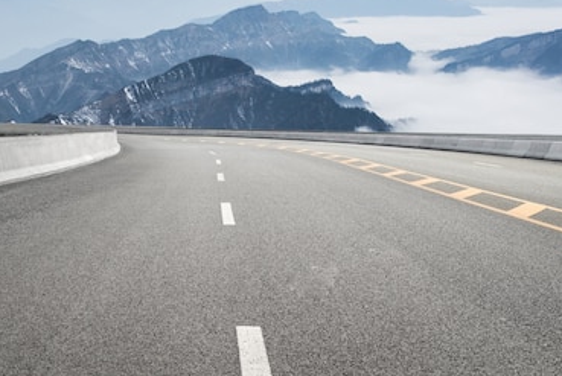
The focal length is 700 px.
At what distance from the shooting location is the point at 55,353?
3.96m

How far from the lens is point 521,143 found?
2618 centimetres

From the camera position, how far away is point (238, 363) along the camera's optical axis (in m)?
3.86

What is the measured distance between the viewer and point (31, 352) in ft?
13.0

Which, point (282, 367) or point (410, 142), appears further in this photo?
point (410, 142)

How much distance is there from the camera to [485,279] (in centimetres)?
590

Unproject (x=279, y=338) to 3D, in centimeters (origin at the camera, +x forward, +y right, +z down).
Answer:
(428, -1, 91)

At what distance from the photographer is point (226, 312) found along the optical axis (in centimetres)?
483

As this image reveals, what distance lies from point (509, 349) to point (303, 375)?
4.26ft

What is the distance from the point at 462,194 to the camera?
40.1 ft

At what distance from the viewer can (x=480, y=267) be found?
637 centimetres

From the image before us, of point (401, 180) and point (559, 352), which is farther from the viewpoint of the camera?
point (401, 180)

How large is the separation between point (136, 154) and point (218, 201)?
1489 centimetres

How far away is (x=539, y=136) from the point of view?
3708cm

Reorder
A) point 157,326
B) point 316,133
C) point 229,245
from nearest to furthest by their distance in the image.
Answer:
point 157,326 → point 229,245 → point 316,133

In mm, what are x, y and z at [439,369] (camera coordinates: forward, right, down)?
(3819, 839, 958)

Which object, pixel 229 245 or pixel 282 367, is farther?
pixel 229 245

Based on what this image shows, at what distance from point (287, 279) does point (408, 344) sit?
1759 millimetres

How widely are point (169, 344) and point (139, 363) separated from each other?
0.34 metres

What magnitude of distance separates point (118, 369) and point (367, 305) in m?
2.01

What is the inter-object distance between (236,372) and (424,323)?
4.85ft

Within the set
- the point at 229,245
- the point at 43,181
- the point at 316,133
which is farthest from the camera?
the point at 316,133

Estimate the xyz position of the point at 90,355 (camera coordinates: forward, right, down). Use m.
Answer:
(3.94, -1.07, 0.94)
